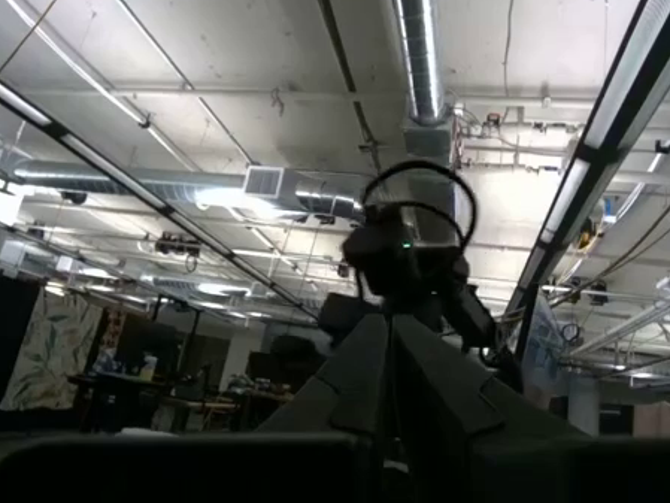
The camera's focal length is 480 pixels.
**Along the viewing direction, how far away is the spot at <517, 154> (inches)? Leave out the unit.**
131.1

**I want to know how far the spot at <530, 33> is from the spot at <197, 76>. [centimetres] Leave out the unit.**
209.4

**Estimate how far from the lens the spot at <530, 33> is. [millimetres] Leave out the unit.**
2471

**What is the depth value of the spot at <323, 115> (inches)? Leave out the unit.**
135.0

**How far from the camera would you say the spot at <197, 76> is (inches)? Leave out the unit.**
128.3

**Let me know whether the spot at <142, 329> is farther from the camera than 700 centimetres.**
Nope

